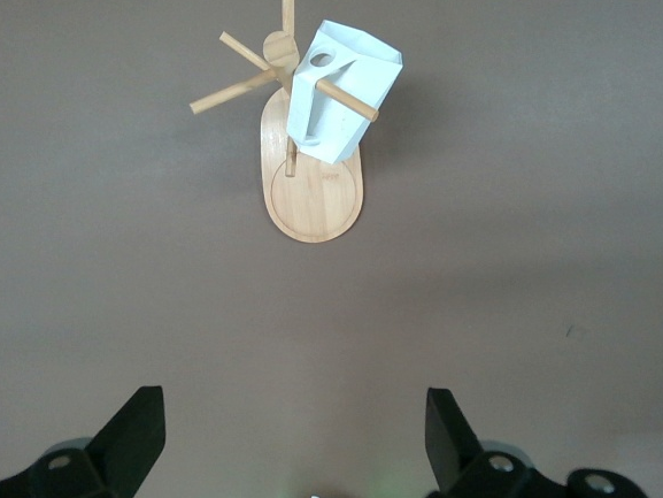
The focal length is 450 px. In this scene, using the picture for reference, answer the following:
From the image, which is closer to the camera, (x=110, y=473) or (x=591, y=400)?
(x=110, y=473)

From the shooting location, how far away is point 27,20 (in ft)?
1.94

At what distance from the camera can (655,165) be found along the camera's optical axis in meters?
0.61

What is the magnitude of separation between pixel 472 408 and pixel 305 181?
0.42 metres

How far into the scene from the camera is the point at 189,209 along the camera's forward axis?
0.63 meters

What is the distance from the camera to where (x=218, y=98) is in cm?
36.3

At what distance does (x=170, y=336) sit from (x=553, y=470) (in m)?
0.62

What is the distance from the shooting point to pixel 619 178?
61.6 centimetres

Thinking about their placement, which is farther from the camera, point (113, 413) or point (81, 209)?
point (113, 413)

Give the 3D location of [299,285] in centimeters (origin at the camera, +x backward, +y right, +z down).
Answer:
(-65.0, -4.7, 5.4)

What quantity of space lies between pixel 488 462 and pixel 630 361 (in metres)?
0.70

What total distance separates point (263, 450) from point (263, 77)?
56.7 centimetres

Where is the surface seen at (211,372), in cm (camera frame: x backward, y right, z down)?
(-67.6, -18.3, 18.8)

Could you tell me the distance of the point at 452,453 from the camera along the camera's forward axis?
0.395ft

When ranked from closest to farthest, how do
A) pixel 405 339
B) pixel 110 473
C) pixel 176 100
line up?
pixel 110 473 → pixel 176 100 → pixel 405 339

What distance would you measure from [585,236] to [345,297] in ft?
1.15

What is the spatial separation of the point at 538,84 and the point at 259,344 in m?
0.53

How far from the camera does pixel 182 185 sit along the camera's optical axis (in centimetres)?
62.7

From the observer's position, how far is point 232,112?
0.61 m

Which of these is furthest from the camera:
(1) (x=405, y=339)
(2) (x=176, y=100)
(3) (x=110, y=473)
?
(1) (x=405, y=339)

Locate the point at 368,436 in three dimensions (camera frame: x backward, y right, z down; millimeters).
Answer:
(-691, 56, 290)

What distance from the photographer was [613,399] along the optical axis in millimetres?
672

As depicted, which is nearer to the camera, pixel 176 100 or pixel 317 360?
pixel 176 100
